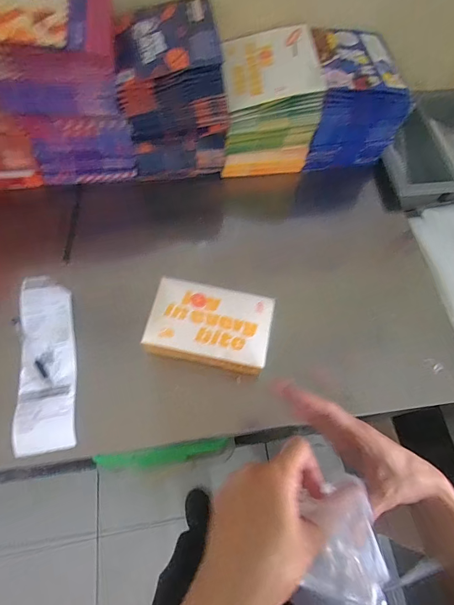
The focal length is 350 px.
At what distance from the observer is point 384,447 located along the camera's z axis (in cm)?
30.5

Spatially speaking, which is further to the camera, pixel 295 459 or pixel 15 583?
pixel 15 583

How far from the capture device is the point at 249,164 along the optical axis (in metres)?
0.680

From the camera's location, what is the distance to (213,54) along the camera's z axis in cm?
50.6

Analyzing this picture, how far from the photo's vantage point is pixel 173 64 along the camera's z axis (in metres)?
0.500

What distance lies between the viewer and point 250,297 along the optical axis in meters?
0.522

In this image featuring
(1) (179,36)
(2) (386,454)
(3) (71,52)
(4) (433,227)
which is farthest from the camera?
(4) (433,227)

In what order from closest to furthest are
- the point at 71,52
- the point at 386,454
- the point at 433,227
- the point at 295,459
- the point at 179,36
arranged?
the point at 295,459
the point at 386,454
the point at 71,52
the point at 179,36
the point at 433,227

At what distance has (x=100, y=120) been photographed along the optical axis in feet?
1.815

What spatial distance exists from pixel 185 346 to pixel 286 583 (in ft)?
1.032

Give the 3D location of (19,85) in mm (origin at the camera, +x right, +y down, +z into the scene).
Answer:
(-291, -303, 487)

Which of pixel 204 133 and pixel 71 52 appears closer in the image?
pixel 71 52

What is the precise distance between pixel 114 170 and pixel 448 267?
26.01 inches

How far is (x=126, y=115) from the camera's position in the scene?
552 mm

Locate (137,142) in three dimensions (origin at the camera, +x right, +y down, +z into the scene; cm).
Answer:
(-15.6, -28.0, 60.7)

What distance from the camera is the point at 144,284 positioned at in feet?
1.948

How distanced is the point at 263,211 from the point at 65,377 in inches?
21.37

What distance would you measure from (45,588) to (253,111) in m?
1.508

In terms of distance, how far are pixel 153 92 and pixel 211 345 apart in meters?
0.389

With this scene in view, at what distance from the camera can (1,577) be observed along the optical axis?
1.136 meters

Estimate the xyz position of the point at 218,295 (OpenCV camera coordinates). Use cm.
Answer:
(-1.3, -1.1, 51.5)

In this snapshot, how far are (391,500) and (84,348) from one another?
0.496m

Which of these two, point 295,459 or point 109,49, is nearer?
point 295,459
